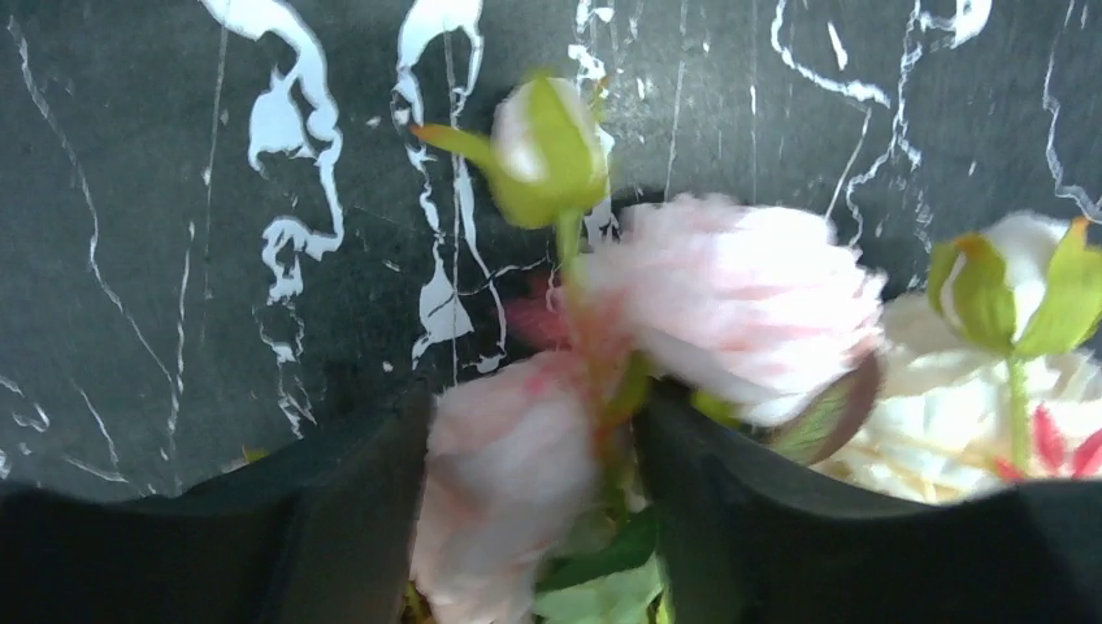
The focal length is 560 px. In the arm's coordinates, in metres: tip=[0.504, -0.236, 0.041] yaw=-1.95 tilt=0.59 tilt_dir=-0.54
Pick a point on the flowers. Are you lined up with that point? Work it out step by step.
Flowers: pixel (728, 306)
Going straight down, the gripper lands at: (532, 384)
Gap right in the image ≈ 0.039 m
Gap up in the image ≈ 0.029 m
Image right, in the arm's axes = (cos(yaw), sin(yaw)) = (cos(-1.95), sin(-1.95)) = (-0.370, -0.929)
Image up, in the arm's axes = (-sin(yaw), cos(yaw)) = (0.929, -0.370)
Move = gap right * image right + gap up * image up = 0.039 * (-0.370, -0.929) + 0.029 * (0.929, -0.370) = (0.013, -0.047) m
New position = tip + move = (0.504, -0.236) + (0.013, -0.047) = (0.517, -0.283) m
Distance to move = sqrt(0.013^2 + (-0.047)^2) = 0.049 m
Lined up (within 0.02 m)? 0.049 >= 0.02, so no
